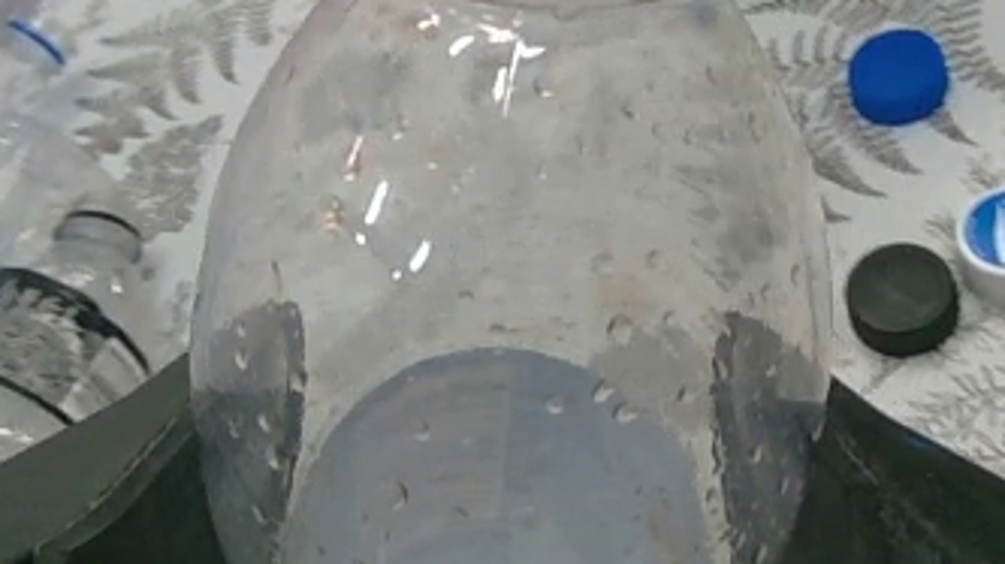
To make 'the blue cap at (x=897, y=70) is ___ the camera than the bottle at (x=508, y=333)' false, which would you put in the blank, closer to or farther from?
closer to
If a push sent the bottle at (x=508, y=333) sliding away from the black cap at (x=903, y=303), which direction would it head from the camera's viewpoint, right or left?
left
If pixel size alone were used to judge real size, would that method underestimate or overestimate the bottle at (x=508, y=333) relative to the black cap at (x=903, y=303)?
overestimate
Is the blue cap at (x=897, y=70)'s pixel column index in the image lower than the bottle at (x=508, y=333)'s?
no
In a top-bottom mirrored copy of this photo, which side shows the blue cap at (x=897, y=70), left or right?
right
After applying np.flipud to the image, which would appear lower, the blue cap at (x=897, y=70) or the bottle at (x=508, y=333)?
the blue cap
